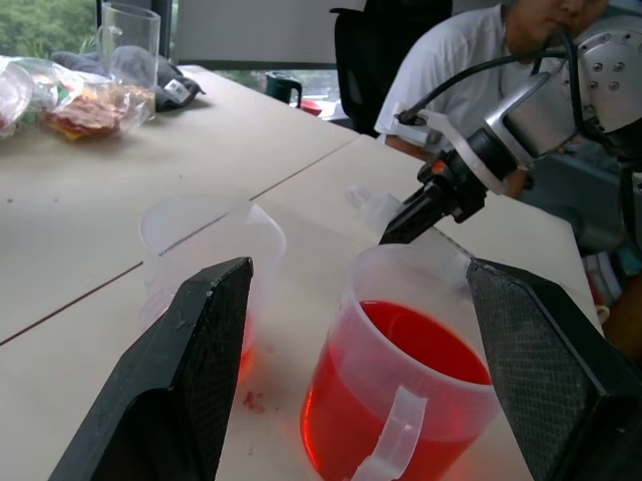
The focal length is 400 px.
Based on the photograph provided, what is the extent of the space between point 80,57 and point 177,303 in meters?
0.633

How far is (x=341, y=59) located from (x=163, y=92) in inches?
32.20

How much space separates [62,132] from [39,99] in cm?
3.7

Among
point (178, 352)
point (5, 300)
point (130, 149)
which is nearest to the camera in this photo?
point (178, 352)

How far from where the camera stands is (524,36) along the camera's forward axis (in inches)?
34.34

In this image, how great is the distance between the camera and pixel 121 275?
0.277 m

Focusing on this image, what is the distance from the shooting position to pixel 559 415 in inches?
2.49

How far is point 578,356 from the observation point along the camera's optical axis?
6.1cm

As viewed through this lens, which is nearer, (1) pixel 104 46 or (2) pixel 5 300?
(2) pixel 5 300

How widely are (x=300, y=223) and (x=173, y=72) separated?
360mm

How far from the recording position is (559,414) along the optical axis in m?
0.063

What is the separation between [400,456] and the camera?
0.140 metres

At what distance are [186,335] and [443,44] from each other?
3.220 feet

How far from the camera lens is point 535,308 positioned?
0.235 ft

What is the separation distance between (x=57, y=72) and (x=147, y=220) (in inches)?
13.21

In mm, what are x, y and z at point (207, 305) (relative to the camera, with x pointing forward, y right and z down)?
(71, -21, 11)

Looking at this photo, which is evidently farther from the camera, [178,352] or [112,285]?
[112,285]

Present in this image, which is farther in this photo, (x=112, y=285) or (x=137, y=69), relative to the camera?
(x=137, y=69)

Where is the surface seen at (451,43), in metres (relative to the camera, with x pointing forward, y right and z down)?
(0.878, 0.289, -0.446)

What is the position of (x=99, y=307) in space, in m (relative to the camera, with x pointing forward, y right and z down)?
(0.250, -0.142, 0.041)

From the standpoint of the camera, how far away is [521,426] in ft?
0.245

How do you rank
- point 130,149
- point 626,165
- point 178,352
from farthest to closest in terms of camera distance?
point 130,149
point 626,165
point 178,352

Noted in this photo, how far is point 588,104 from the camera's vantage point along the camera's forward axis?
0.900ft
